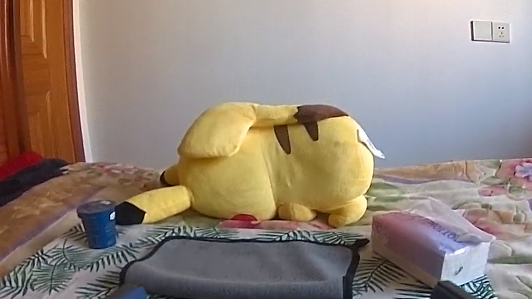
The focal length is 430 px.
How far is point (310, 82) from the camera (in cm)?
177.1
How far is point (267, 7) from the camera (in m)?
1.712
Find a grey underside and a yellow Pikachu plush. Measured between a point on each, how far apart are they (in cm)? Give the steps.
Grey underside: at (260, 274), depth ~ 54.5 cm
Yellow Pikachu plush: at (260, 161), depth ~ 80.5 cm
Gap across the image ~ 15.9 cm
Depth gap = 80.5 - 54.5 = 26.0 cm
Straight-line distance = sqrt(gap across the image**2 + depth gap**2) = sqrt(15.9**2 + 26.0**2) = 30.5 cm
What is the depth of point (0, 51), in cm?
88.8
